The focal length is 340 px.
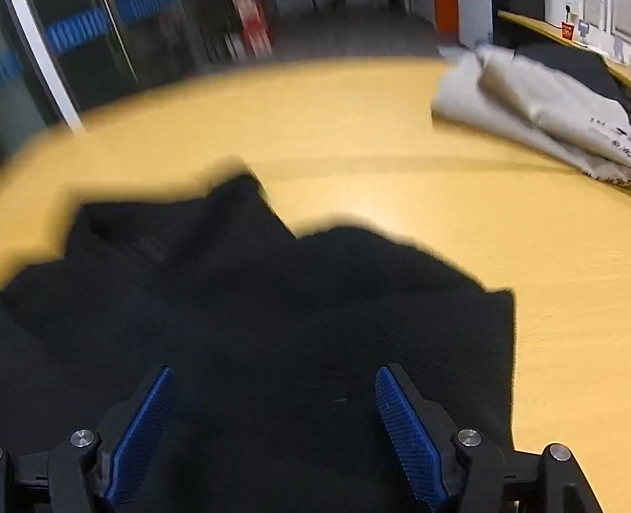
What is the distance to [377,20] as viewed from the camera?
4.235m

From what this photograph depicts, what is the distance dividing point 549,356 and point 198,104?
2.105 feet

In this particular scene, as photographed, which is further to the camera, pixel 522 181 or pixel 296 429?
pixel 522 181

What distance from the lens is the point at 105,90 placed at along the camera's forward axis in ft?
6.843

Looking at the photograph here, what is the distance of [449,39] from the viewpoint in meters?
3.328

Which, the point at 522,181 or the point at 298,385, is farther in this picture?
the point at 522,181

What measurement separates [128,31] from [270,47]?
6.427 ft

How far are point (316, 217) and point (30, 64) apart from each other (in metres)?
2.364

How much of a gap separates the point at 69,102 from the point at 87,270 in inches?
90.82

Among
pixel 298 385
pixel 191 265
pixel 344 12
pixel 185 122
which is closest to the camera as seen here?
pixel 298 385

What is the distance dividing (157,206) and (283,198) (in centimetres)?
11.6

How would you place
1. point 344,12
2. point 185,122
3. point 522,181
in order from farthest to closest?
point 344,12 > point 185,122 > point 522,181

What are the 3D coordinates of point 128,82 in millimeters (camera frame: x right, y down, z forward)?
(-1547, -1542, 2351)

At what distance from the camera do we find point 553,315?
19.8 cm

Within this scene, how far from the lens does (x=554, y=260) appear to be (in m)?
0.232

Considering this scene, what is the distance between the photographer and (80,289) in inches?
8.43

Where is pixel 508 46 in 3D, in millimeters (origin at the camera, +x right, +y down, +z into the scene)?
(1427, -1524, 1837)

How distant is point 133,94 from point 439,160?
3.003 meters

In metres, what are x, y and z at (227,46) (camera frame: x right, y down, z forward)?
(-1.070, -2.796, 3.795)

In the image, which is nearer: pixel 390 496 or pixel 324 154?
pixel 390 496

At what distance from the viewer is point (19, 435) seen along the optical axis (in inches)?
4.90

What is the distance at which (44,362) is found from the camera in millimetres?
169

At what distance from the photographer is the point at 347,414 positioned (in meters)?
0.138
